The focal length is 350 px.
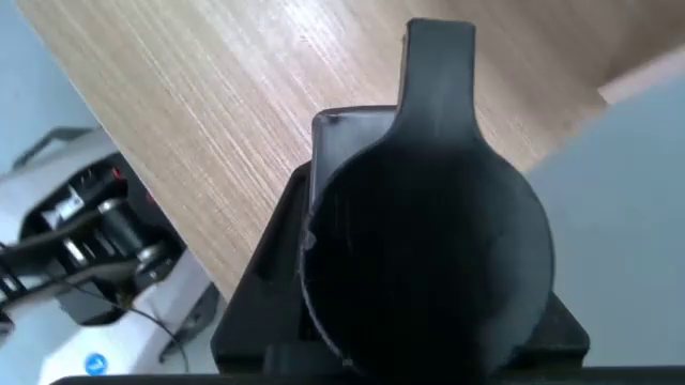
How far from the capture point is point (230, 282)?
254 mm
